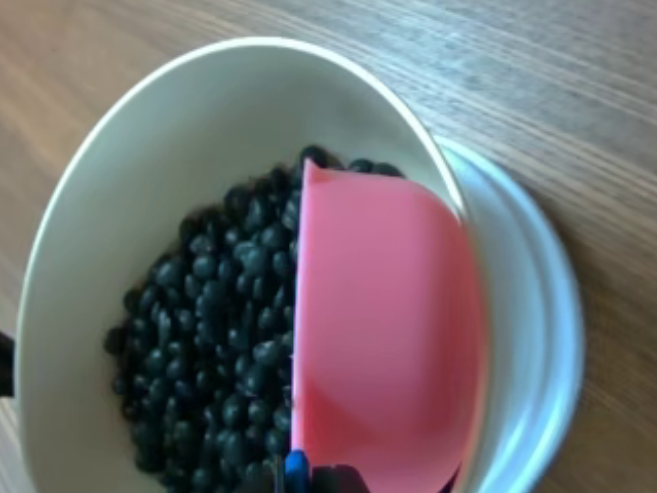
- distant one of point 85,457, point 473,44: point 473,44
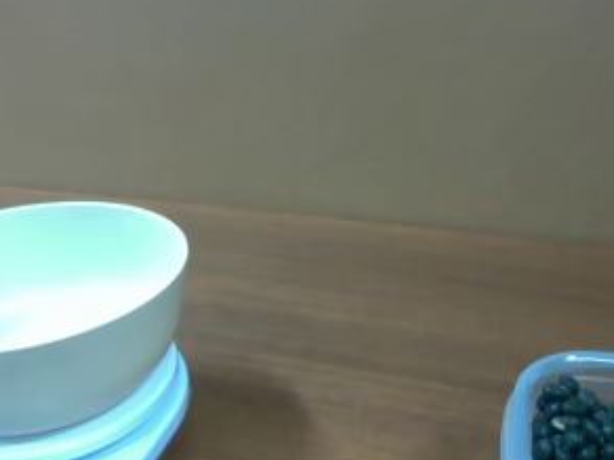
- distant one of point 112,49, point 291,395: point 112,49
